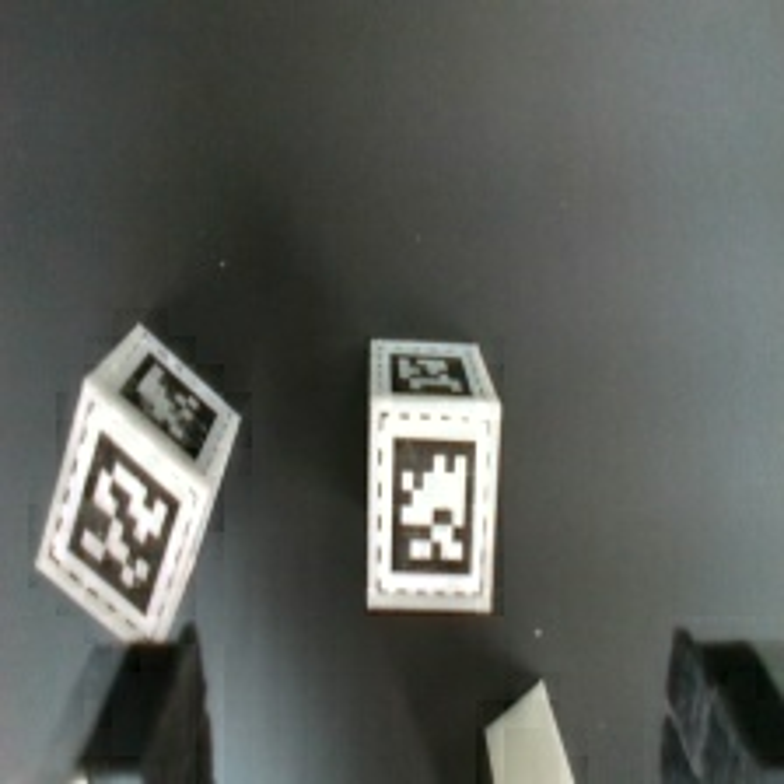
Prompt: width of the block near (435, 439) in mm? Tell me briefly.
Response: My estimate is 30 mm.

